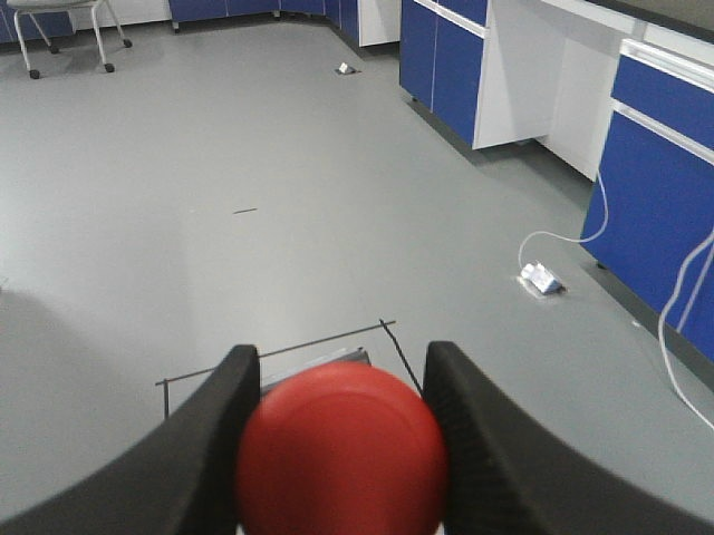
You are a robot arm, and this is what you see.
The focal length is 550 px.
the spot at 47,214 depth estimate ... 6.8 feet.
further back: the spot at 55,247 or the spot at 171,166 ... The spot at 171,166.
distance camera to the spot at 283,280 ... 5.6 feet.
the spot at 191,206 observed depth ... 6.8 feet.
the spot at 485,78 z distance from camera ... 6.7 feet.
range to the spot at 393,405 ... 0.3 feet.
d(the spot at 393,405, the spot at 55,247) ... 6.8 feet.
